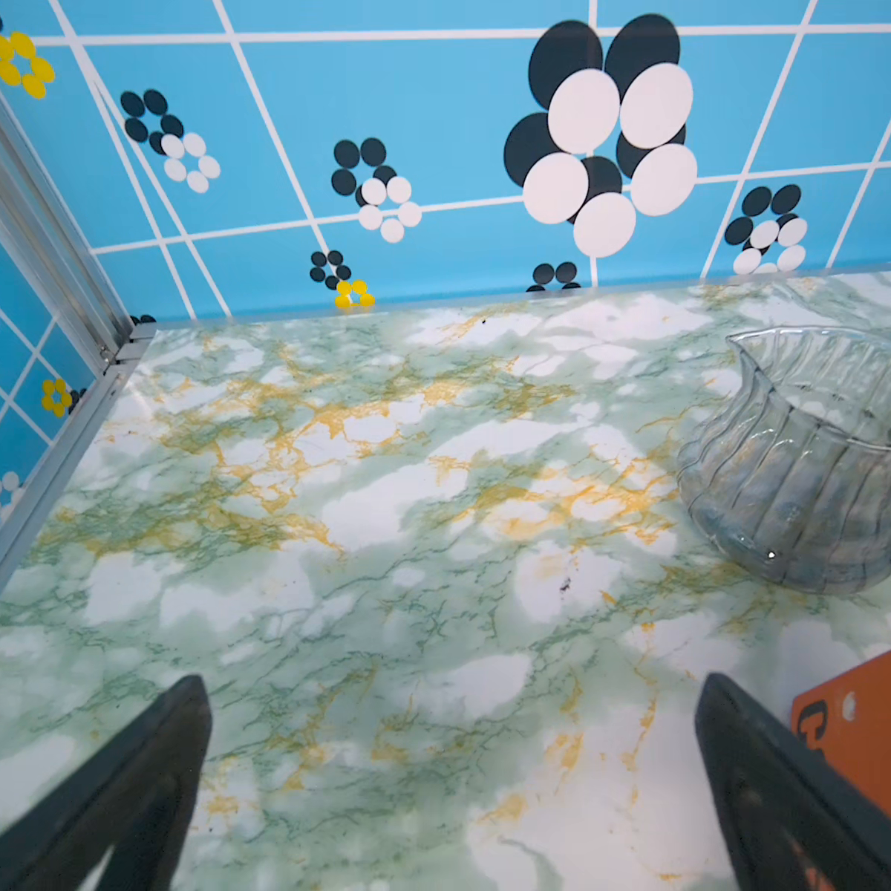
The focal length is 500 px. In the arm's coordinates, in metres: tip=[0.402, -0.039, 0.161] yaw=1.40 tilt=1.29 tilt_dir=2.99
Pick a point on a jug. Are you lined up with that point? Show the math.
Jug: at (801, 468)
Going straight down, the gripper lands at: (471, 849)
Offset right in the image ~ 0.154 m
Offset up in the image ~ 0.111 m
Image right, in the arm's axes = (cos(yaw), sin(yaw)) = (cos(1.40), sin(1.40)) = (0.170, 0.985)
Image up, in the arm's axes = (-sin(yaw), cos(yaw)) = (-0.985, 0.170)
Move = offset right * image right + offset up * image up = 0.154 * (0.170, 0.985) + 0.111 * (-0.985, 0.170) = (-0.083, 0.171) m
Target = tip + move = (0.402, -0.039) + (-0.083, 0.171) = (0.319, 0.132) m
Length of the move = sqrt((-0.083)**2 + 0.171**2) = 0.190 m
Lined up (within 0.02 m)? 0.190 >= 0.02, so no
